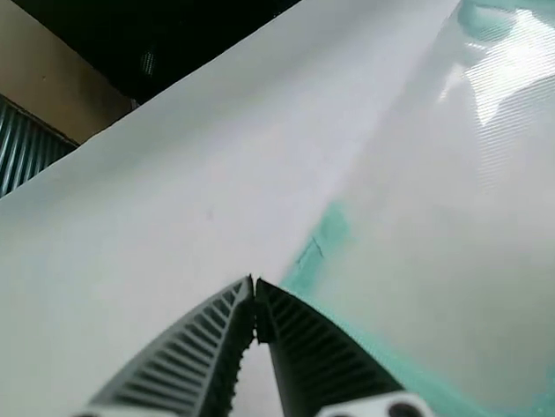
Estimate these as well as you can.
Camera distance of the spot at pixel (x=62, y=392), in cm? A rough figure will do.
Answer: around 25 cm
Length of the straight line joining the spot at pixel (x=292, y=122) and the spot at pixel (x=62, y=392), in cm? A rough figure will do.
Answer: around 24 cm
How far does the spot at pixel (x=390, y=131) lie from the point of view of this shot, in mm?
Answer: around 252 mm
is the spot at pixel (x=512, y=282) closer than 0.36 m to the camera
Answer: yep
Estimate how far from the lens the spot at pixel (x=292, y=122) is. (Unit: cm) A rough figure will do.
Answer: around 30 cm
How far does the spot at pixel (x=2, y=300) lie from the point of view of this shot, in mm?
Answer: around 336 mm
